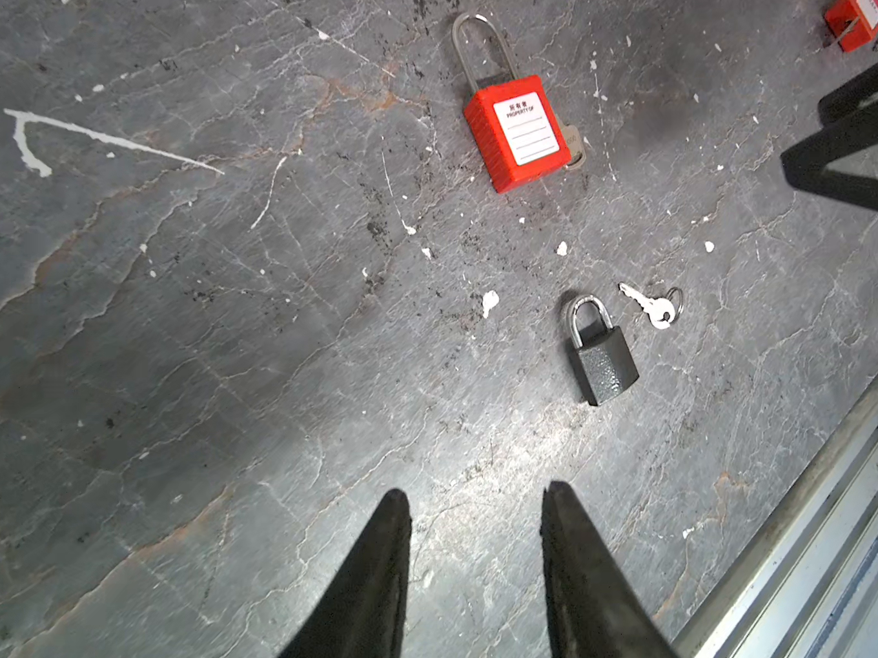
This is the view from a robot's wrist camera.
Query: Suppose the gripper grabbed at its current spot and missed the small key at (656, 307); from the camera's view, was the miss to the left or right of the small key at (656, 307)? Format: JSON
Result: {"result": "left"}
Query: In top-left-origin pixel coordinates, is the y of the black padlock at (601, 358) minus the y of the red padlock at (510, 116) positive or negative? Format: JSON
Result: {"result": "positive"}
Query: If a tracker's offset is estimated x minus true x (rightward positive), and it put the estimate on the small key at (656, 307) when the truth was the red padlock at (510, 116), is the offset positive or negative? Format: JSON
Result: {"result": "positive"}
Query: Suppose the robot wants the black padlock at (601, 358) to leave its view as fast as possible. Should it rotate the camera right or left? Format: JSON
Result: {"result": "left"}
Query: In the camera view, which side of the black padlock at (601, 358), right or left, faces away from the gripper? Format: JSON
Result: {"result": "right"}
